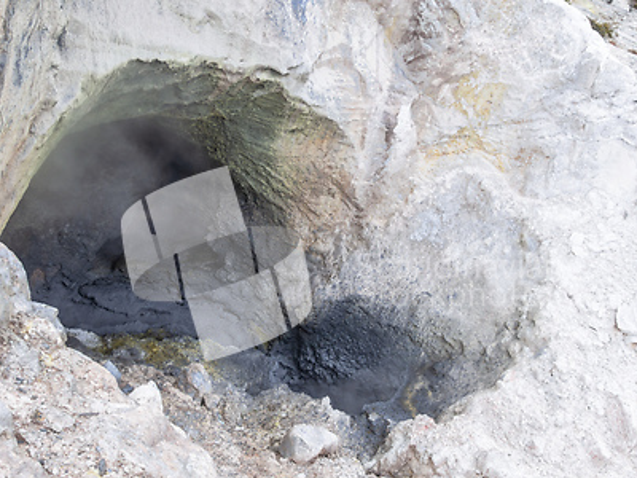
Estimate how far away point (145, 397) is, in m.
3.361
